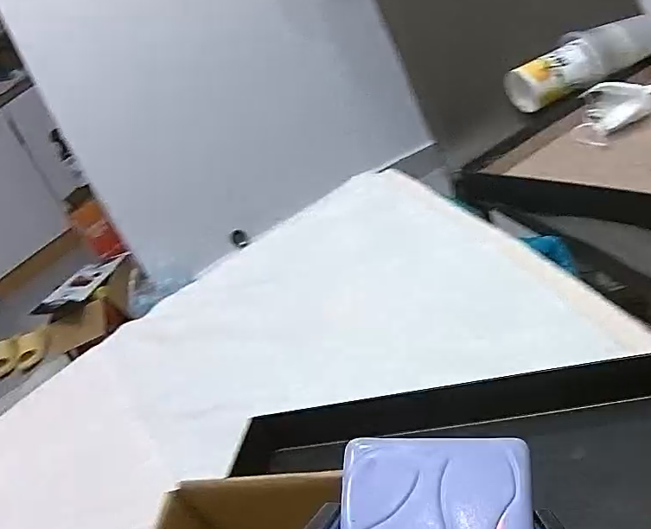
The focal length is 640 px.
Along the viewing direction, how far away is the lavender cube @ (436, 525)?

Maybe 4.4 inches.

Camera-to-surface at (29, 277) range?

Somewhere near 105.0 inches.

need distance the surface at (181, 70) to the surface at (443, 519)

approx 62.1 inches

